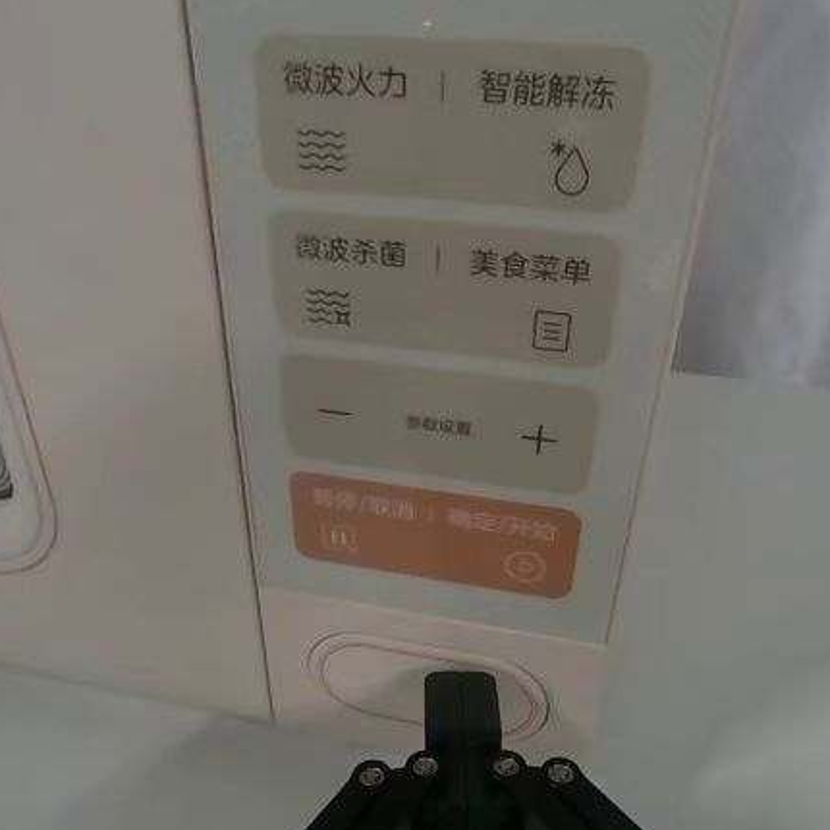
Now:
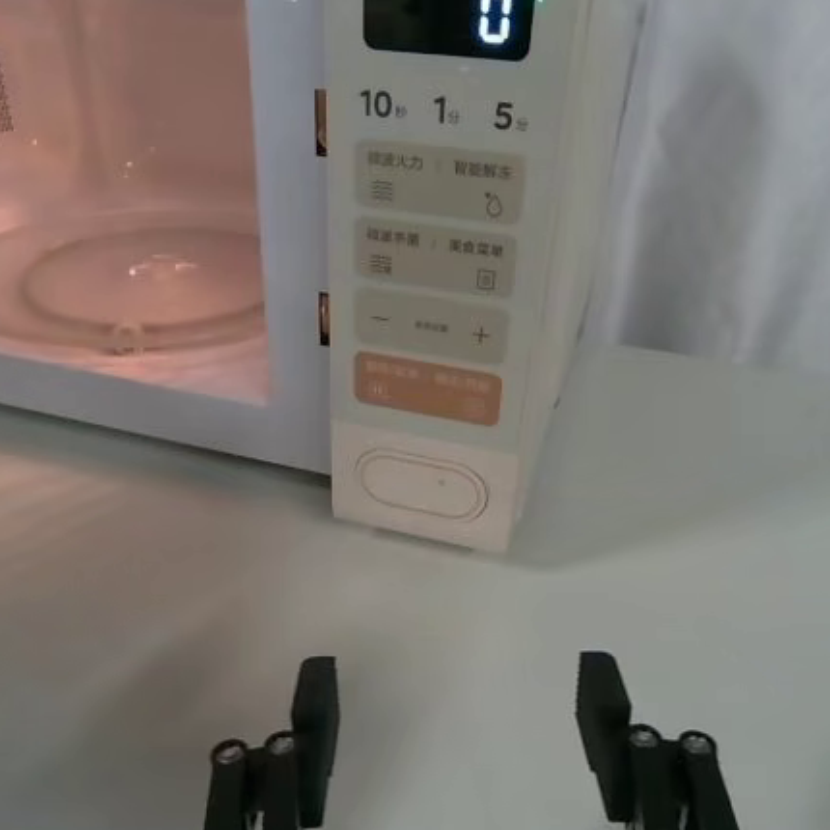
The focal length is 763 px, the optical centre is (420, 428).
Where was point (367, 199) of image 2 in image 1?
[291, 173]
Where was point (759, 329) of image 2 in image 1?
[827, 337]
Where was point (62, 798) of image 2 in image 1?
out of view
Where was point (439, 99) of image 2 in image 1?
out of view
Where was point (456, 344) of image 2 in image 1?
[489, 457]
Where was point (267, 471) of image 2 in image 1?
hidden
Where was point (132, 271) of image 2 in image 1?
out of view
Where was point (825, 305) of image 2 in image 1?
out of view
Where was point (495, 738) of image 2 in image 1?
out of view
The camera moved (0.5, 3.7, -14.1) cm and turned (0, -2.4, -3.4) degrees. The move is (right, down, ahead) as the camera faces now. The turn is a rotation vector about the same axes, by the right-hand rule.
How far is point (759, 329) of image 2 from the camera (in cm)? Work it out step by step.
Match in image 1: (827, 337)
Lens distortion: small
Corrected for the turn = (827, 337) rotated by (0, 2.4, 3.4) degrees = (874, 361)
Disparity in x = 874 − 759 = 115 px
Pixels from centre = 874 − 420 = 454 px
Depth = (focal length × move right − pixels from centre × move ahead) ÷ disparity = (763 × 0.5 − 454 × (-14.1)) ÷ 115 = (381.5 − (-6401.4)) ÷ 115 = 6782.9 ÷ 115 = 59.0 cm
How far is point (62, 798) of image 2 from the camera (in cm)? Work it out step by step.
Match in image 1: out of view, so can't triangulate
Depth ≈ 23.9 cm
